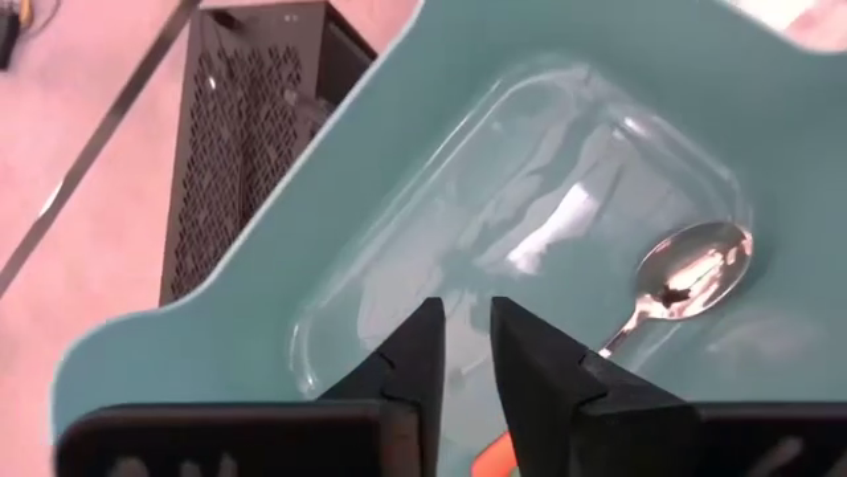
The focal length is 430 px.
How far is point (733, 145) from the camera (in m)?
0.17
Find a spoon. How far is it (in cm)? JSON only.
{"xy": [692, 269], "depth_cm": 18.4}
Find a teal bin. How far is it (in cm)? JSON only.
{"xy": [557, 127], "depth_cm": 21.6}
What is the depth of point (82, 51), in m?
1.51
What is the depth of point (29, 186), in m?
1.57
